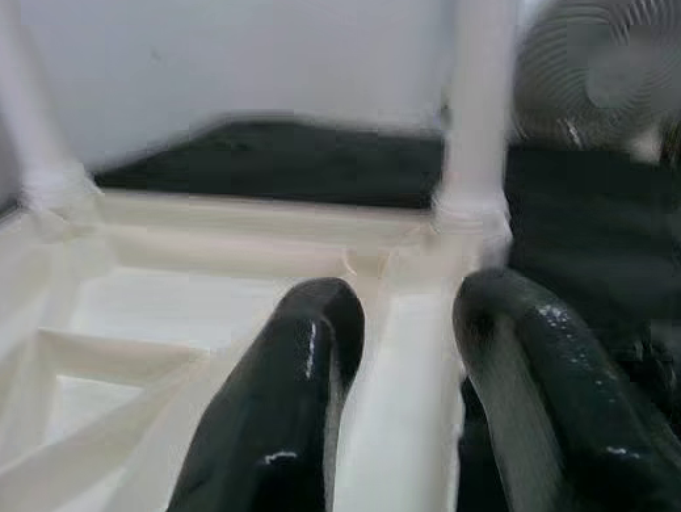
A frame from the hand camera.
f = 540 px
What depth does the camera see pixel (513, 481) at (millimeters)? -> 72 mm
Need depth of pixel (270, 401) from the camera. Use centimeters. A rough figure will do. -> 6 cm
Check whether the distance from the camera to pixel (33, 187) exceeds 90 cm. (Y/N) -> N
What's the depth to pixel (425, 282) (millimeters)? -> 313 mm
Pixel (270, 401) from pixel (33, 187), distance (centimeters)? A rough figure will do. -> 41 cm
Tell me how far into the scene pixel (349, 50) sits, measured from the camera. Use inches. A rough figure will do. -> 33 in
